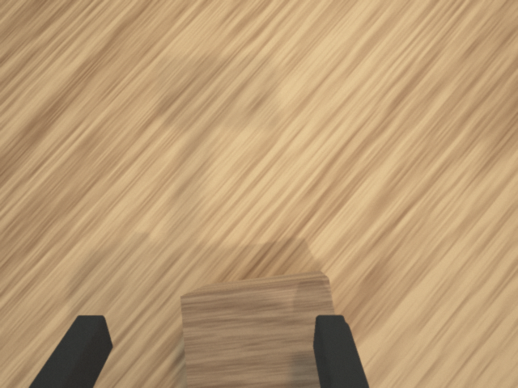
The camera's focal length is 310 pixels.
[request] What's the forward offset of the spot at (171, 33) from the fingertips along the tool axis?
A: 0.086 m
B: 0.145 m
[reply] B
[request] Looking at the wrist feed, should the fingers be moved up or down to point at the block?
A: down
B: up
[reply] A
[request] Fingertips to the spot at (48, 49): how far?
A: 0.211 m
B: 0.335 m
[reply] A
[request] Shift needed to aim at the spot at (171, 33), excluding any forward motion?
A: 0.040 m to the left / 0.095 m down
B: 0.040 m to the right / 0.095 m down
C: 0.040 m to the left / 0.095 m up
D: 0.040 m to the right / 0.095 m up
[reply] C
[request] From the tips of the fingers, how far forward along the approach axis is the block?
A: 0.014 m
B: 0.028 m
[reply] A
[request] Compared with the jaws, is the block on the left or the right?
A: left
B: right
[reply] B
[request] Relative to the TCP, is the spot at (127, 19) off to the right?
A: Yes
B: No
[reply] B
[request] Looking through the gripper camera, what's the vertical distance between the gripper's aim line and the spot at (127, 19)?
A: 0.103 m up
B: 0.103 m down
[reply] A
